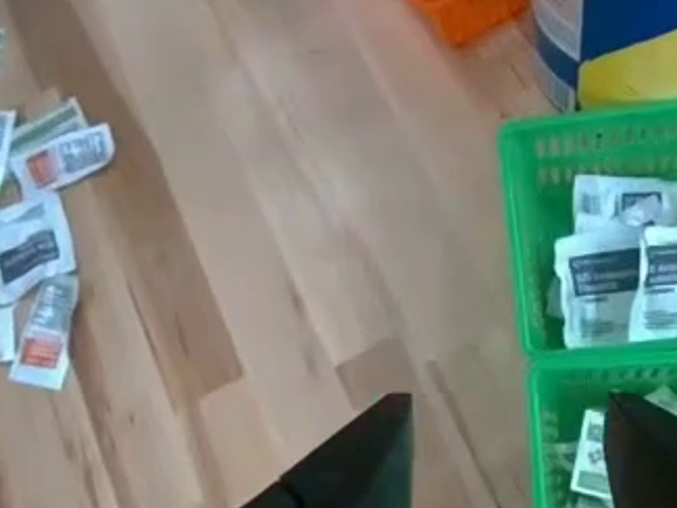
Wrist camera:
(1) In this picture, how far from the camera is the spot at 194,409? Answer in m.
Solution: about 0.368 m
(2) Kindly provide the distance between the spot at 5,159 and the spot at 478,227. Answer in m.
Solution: about 0.294 m
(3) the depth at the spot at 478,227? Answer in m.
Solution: about 0.355 m
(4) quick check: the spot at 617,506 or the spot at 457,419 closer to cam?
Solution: the spot at 617,506
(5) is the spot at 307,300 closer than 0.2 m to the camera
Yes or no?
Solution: no
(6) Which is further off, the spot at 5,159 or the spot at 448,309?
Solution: the spot at 5,159
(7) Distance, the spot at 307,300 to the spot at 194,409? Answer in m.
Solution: about 0.082 m
